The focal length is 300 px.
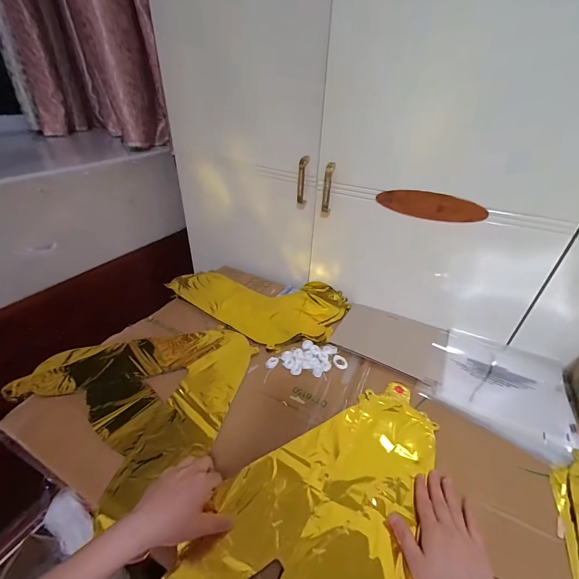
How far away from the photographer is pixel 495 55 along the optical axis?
554mm

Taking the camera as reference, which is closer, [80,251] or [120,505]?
[120,505]

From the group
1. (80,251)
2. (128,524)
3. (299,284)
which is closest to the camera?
(128,524)

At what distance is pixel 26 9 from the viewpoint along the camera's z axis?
104.3cm

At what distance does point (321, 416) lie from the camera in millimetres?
506

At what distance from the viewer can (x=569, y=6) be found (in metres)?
0.470

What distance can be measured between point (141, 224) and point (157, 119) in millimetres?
355

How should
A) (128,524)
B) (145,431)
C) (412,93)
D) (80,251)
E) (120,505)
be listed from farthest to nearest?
1. (80,251)
2. (412,93)
3. (145,431)
4. (120,505)
5. (128,524)

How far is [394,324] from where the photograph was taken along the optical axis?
0.676 metres

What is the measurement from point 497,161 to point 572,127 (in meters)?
0.109

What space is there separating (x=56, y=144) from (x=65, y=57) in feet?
1.139

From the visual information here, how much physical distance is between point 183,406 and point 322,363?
0.856 feet

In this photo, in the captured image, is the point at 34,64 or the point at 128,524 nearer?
the point at 128,524

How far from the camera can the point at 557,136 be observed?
1.678 feet

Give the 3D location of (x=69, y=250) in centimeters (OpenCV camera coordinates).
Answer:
(-63.8, -11.3, 88.0)

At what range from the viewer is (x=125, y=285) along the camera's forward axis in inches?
37.09

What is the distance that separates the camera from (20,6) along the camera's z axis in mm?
1033

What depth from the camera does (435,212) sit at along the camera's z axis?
1.878ft

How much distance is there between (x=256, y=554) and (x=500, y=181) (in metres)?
0.720

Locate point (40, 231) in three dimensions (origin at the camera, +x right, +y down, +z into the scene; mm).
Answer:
(-648, -149, 790)

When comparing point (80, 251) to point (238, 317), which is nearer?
point (238, 317)

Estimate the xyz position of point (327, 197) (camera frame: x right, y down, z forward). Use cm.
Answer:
(8.0, -19.2, 63.7)

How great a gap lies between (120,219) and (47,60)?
28.27 inches
